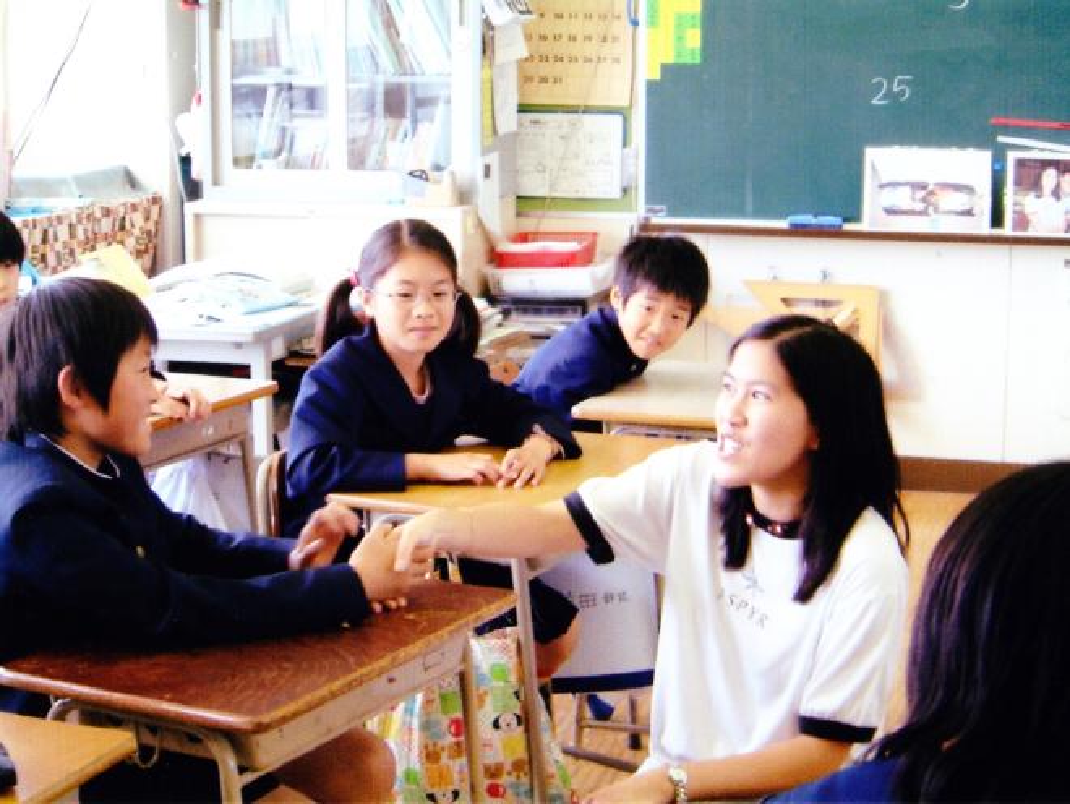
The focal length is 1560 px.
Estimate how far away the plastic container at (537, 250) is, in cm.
520.3
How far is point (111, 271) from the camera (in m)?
4.055
